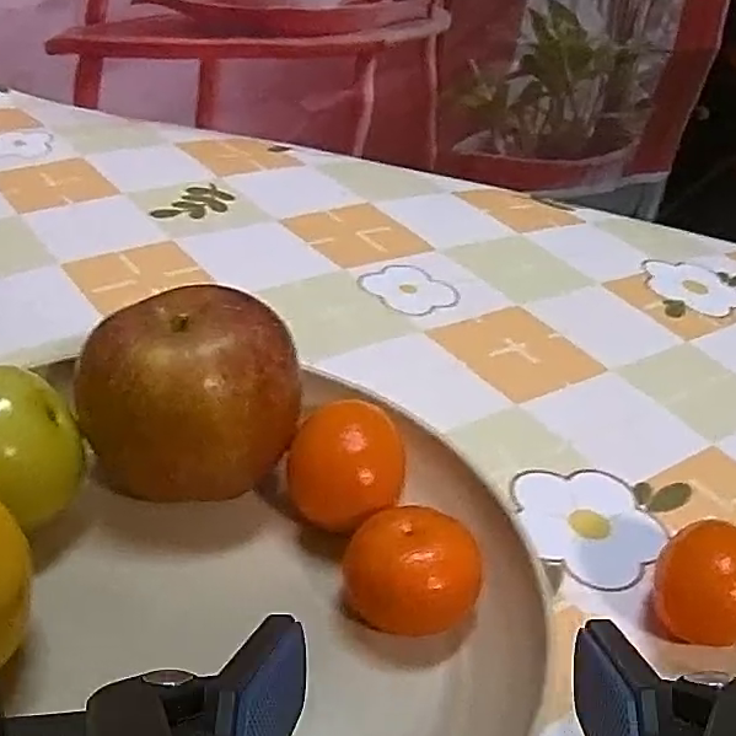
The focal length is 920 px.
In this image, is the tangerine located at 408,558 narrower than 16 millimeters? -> no
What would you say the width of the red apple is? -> 64 millimeters
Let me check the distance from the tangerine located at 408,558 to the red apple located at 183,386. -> 73 millimeters
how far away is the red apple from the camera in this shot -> 233 millimeters
